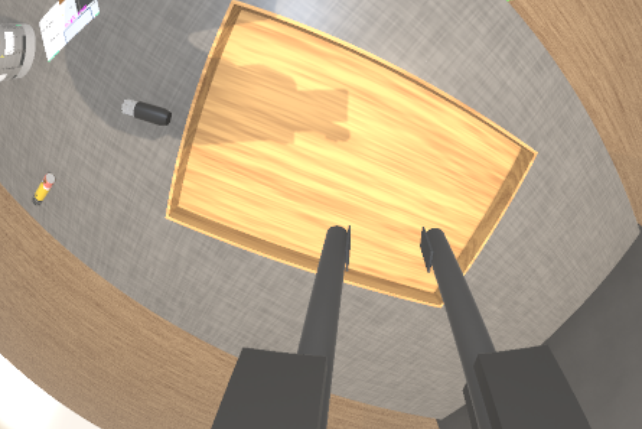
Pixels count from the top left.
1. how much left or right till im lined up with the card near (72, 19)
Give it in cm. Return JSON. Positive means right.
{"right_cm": -28.9}
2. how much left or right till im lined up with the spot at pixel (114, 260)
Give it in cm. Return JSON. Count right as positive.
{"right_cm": -29.3}
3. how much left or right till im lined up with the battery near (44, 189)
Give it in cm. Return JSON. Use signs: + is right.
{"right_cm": -36.2}
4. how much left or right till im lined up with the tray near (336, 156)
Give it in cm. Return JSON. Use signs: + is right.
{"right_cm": -3.3}
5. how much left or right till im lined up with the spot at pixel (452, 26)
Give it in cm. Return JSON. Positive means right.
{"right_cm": 6.3}
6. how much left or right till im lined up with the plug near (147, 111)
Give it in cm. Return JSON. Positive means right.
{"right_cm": -18.9}
